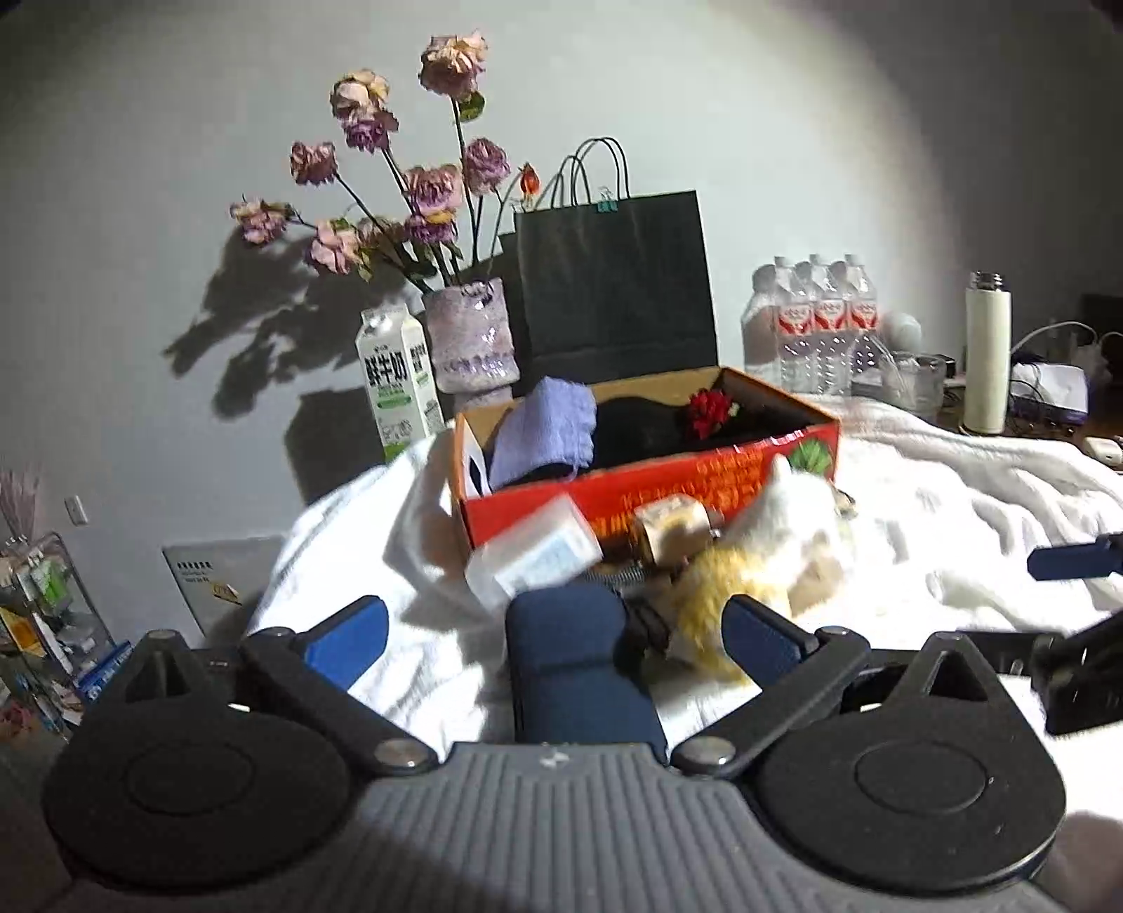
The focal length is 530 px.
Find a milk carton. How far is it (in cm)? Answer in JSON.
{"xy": [391, 347], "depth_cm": 63.8}
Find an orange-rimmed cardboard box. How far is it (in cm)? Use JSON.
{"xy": [727, 477], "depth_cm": 39.9}
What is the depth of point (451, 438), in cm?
56.7
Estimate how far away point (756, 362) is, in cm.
78.2
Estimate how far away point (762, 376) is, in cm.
79.5
